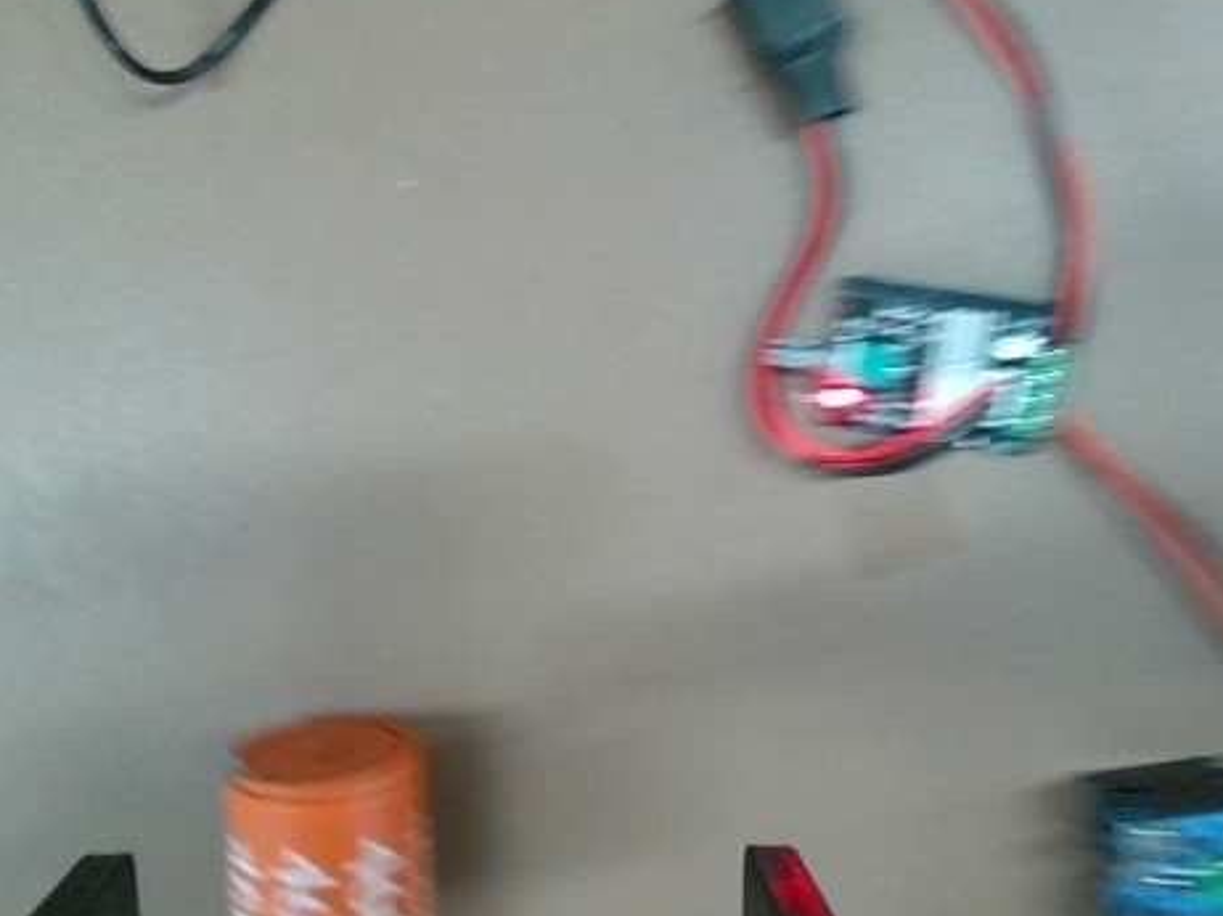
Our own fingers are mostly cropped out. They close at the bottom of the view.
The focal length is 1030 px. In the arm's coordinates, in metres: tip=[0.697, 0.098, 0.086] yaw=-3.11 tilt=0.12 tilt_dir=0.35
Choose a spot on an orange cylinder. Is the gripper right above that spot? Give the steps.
Orange cylinder: pixel (329, 843)
Going straight down, the gripper lands at: (512, 685)
Offset right in the image ≈ -0.037 m
Offset up in the image ≈ -0.023 m
Image right, in the arm's axes = (cos(yaw), sin(yaw)) = (cos(-3.11), sin(-3.11)) = (-1.000, -0.032)
Image up, in the arm's axes = (-sin(yaw), cos(yaw)) = (0.032, -1.000)
Move = offset right · image right + offset up · image up = -0.037 · (-1.000, -0.032) + (-0.023) · (0.032, -1.000) = (0.036, 0.024) m
Goal = tip + move = (0.697, 0.098) + (0.036, 0.024) = (0.733, 0.122) m
Length of the move = √(0.036² + 0.024²) = 0.043 m
Lined up (within 0.02 m)? 0.043 ≥ 0.02, so no
